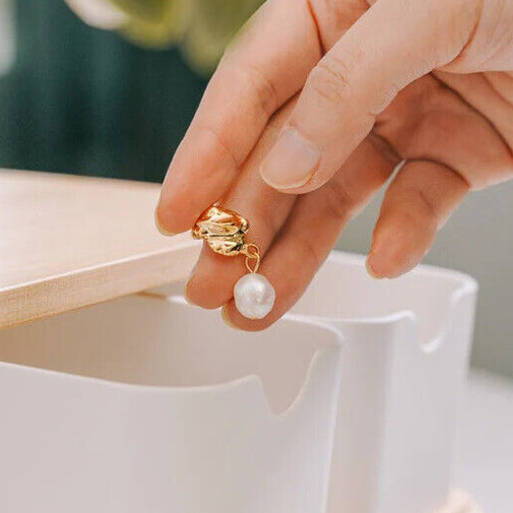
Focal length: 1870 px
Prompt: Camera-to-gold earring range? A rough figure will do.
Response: 46 centimetres

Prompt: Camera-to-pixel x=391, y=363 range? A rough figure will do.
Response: 56 centimetres

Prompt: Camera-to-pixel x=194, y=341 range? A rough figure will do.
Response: 57 centimetres

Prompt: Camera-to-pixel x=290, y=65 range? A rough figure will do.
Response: 49 centimetres

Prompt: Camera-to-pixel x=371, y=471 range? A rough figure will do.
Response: 56 centimetres

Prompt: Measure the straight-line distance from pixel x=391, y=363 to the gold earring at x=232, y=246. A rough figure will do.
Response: 12 centimetres

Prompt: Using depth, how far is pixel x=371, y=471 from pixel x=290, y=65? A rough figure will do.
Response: 13 centimetres

